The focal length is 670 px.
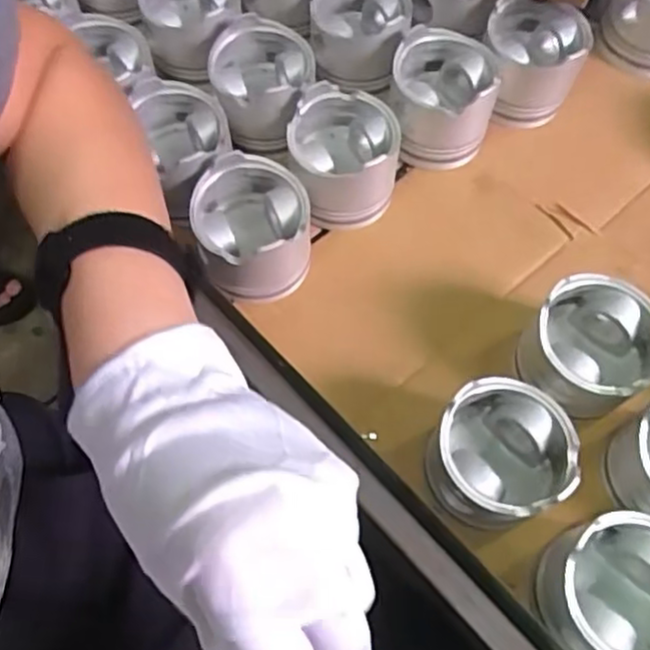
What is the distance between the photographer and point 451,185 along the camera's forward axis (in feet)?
2.001

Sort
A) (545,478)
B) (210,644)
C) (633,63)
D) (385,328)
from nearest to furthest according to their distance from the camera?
1. (210,644)
2. (545,478)
3. (385,328)
4. (633,63)

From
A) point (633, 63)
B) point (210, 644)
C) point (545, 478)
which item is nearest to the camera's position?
point (210, 644)

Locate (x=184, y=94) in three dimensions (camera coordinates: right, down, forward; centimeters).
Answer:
(-11.8, -19.4, 56.5)

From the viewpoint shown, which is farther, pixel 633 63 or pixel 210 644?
pixel 633 63

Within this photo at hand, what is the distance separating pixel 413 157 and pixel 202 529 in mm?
485

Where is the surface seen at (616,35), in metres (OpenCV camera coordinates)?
(0.290, -0.288, 0.680)

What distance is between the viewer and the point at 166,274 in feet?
0.957

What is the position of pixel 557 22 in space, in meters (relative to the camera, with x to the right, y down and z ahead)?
(0.214, -0.279, 0.627)

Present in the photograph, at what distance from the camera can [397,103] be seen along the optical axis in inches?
23.33

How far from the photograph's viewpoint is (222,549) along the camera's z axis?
199 mm

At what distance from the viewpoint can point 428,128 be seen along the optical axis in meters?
0.594

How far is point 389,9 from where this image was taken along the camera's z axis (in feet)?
2.102

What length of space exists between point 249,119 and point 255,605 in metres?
0.472

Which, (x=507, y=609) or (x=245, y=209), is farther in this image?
(x=245, y=209)

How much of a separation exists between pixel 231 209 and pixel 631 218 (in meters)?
0.365

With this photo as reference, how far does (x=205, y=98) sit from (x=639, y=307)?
15.03 inches

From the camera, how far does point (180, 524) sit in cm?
20.6

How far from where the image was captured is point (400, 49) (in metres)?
0.590

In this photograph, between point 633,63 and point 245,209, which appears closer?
point 245,209

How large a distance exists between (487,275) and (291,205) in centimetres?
18.2

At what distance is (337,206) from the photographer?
1.865 ft

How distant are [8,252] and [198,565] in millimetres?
1115
